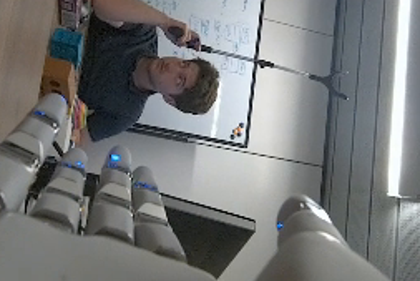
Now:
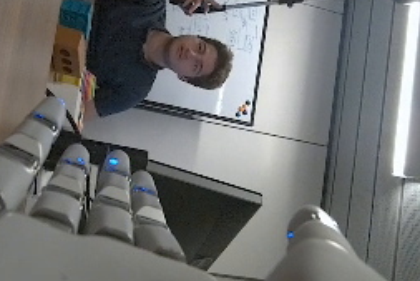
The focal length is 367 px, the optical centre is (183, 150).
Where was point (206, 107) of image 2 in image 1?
[201, 130]
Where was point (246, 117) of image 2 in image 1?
[240, 139]
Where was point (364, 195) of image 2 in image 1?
[360, 216]
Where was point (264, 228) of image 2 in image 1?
[258, 254]
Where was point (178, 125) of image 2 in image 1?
[172, 148]
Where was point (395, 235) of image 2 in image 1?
[393, 257]
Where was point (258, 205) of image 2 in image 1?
[251, 231]
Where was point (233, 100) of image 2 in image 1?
[227, 123]
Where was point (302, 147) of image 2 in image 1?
[297, 167]
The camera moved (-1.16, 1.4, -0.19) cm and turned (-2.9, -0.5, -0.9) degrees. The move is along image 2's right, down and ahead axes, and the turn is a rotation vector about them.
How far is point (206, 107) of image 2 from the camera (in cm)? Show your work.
In image 1: (201, 130)
Lens distortion: small
Corrected for the turn = (201, 130) rotated by (2.9, 0.5, 0.9) degrees = (205, 112)
Shift in y = 112 - 107 = 5 px, too small to triangulate
Estimated depth ≈ 217.5 cm
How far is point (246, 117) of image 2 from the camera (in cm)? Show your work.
In image 1: (240, 139)
Lens distortion: small
Corrected for the turn = (240, 139) rotated by (2.9, 0.5, 0.9) degrees = (244, 121)
Shift in y = 121 - 117 = 4 px, too small to triangulate
Estimated depth ≈ 222.6 cm
